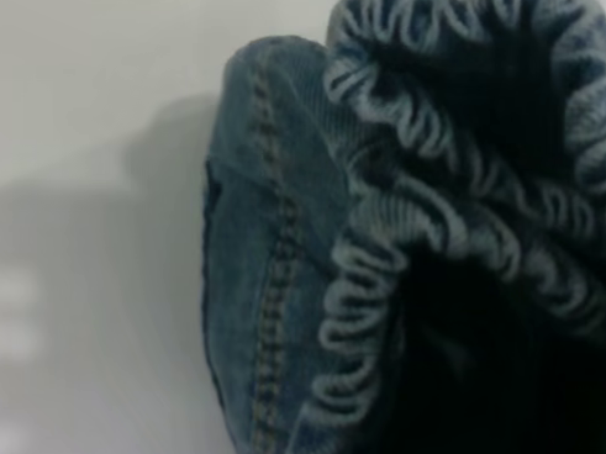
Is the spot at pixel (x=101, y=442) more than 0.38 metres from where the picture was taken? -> No.
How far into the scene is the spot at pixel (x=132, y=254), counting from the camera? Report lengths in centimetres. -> Looks like 31.4 centimetres.
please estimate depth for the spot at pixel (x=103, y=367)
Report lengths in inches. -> Estimated at 12.0 inches.
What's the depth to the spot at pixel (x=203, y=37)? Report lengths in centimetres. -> It's 32.7 centimetres away.
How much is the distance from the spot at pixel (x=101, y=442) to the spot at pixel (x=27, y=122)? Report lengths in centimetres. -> Looks like 12.9 centimetres.
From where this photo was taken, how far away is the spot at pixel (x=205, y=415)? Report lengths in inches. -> 12.2 inches from the camera.
